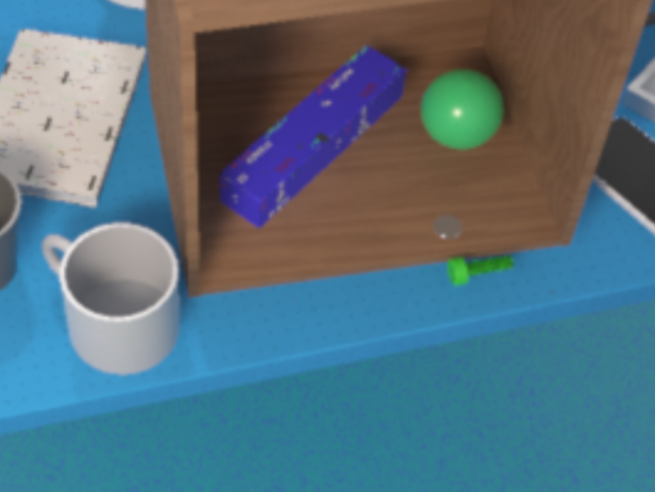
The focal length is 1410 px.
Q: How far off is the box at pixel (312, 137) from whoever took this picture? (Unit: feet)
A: 4.0
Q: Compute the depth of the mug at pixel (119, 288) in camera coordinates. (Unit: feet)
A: 3.9
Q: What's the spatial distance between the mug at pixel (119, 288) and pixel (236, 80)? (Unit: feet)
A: 0.8
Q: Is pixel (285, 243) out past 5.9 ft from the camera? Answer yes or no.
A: No.
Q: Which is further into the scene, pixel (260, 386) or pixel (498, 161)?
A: pixel (260, 386)
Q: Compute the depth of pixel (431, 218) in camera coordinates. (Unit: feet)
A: 4.0
